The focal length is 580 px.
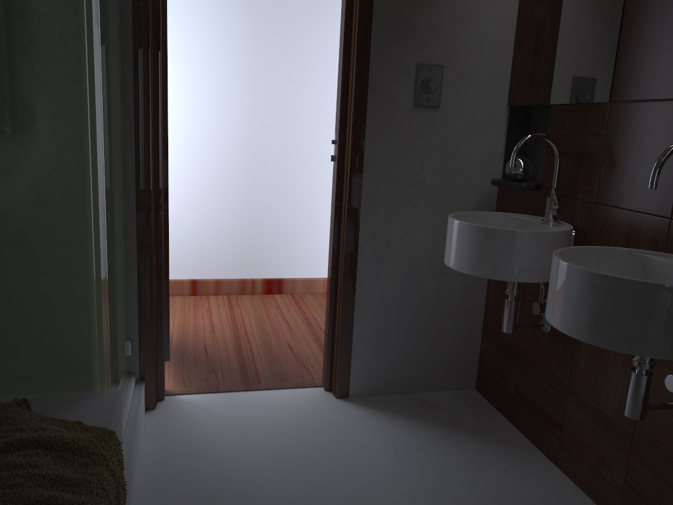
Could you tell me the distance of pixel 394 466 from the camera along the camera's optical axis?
2.04m

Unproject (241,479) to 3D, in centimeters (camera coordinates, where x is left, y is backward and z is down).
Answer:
(31, -192, 75)

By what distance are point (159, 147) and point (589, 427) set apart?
1.81 meters

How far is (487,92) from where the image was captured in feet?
7.84

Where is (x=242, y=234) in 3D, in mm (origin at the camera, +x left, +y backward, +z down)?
(623, -3876, -120)

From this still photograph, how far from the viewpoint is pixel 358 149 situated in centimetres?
231

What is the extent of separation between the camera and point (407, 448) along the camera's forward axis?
2.16 m

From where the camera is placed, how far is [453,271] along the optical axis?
99.6 inches

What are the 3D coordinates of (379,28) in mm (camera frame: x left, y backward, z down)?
(-165, -2229, -856)

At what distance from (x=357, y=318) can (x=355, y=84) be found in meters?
0.96

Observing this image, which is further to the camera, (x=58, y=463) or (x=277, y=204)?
(x=277, y=204)

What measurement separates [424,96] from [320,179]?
5.48 ft

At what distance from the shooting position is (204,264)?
3.86m

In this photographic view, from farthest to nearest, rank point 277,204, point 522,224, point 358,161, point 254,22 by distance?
point 277,204
point 254,22
point 358,161
point 522,224

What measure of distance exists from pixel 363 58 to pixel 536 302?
1.12 meters

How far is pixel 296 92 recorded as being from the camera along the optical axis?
3756 millimetres

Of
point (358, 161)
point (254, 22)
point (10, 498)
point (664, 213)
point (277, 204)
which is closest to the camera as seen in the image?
point (10, 498)

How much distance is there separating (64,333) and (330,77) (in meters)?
2.75

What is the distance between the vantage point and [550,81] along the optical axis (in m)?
2.13

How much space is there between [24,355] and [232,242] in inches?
95.8

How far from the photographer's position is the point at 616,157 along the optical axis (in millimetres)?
1798

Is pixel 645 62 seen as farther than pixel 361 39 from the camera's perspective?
No

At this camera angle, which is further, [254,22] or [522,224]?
[254,22]
